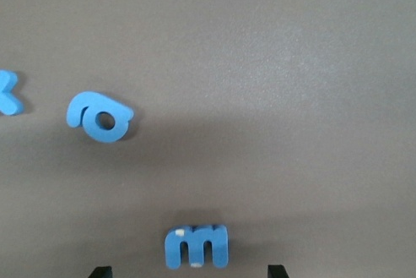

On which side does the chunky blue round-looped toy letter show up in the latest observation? left
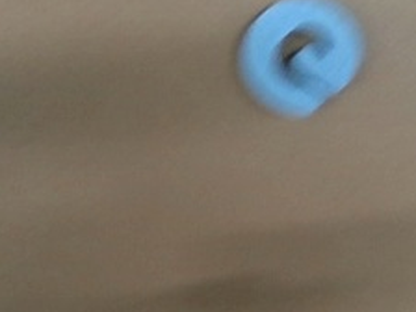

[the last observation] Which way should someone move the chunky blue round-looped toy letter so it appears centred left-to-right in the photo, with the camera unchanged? left
